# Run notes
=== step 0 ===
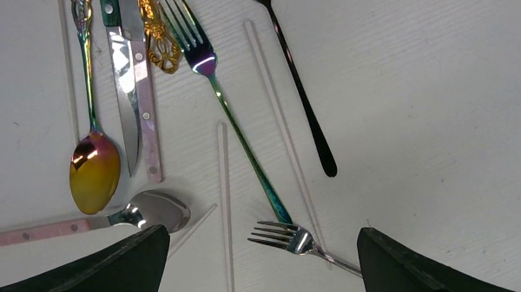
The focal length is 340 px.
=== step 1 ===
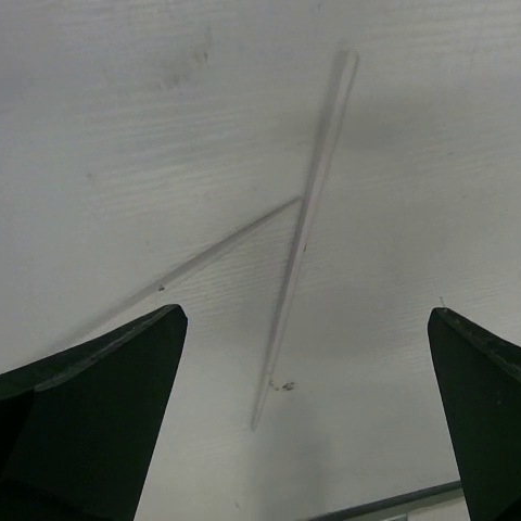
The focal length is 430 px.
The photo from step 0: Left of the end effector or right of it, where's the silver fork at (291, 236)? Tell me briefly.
The answer is right.
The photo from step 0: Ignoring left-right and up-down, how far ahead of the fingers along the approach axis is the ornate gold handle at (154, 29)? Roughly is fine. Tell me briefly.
0.19 meters along the approach axis.
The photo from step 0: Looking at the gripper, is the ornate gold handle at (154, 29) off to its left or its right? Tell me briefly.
Should be left.
